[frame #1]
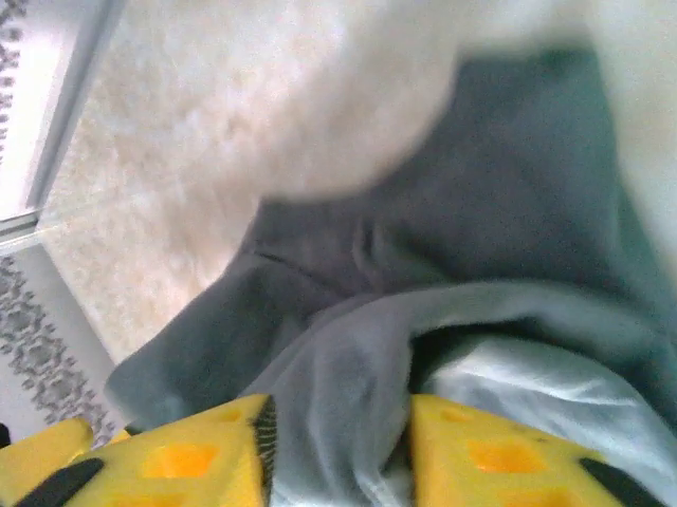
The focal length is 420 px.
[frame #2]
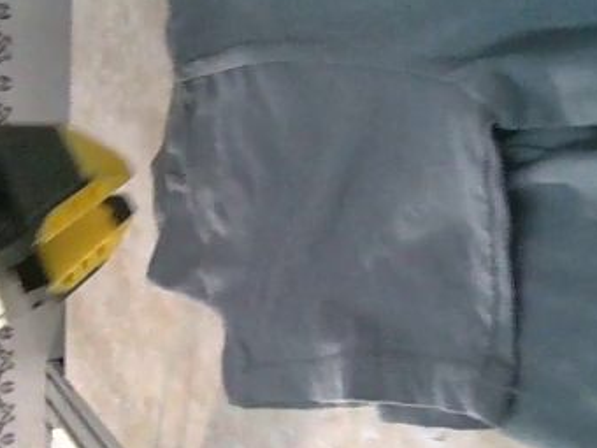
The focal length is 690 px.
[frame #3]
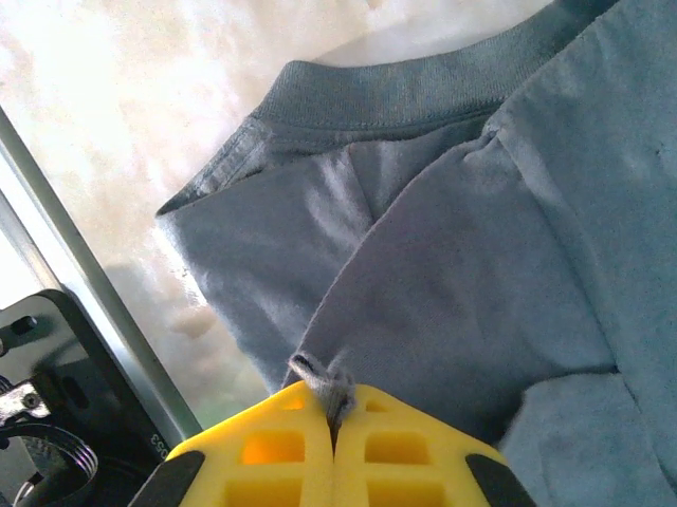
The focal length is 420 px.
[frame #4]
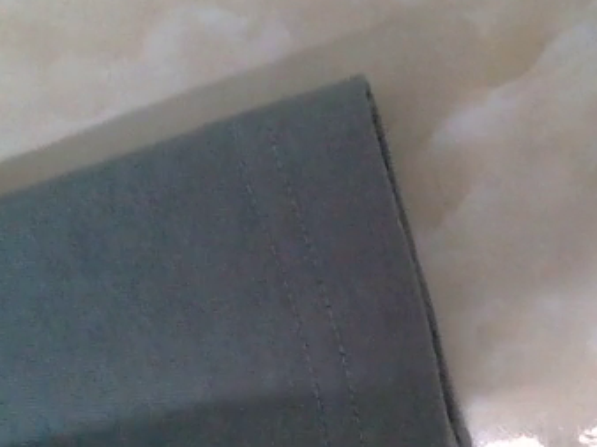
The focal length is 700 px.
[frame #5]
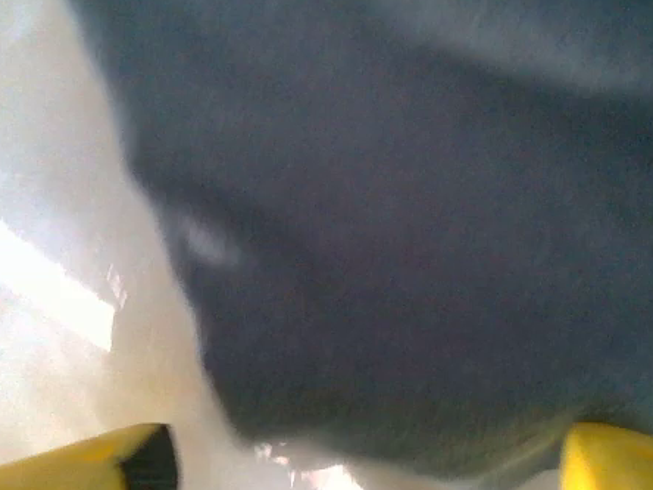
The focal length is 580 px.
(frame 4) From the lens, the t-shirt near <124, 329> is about 13.1 centimetres away.
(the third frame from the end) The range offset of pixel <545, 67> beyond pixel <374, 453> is 7.9 centimetres.
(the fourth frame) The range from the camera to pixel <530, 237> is 12.1 centimetres.
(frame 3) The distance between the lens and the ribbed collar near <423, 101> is 16.4 centimetres.
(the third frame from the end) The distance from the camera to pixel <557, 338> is 16.6 centimetres.
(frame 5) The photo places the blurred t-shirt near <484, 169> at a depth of 9.6 centimetres.
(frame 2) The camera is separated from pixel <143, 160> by 48.2 centimetres.
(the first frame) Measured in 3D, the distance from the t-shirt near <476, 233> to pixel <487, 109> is 5.1 centimetres.
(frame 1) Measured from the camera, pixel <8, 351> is 59.3 centimetres away.
